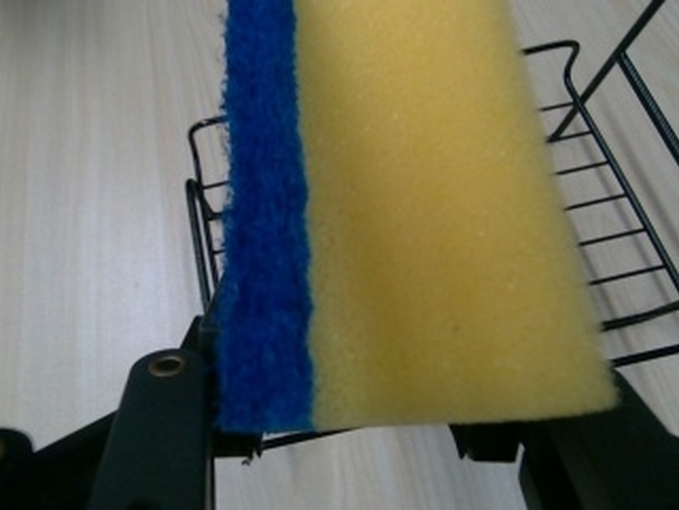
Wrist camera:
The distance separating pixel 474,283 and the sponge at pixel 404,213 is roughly 13 mm.
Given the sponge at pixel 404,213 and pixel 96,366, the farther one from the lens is pixel 96,366.
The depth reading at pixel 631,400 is 71 mm.
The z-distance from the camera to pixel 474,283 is 62 mm.
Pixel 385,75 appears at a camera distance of 69 mm.
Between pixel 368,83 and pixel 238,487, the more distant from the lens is pixel 238,487.
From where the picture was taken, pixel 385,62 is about 69 mm away.
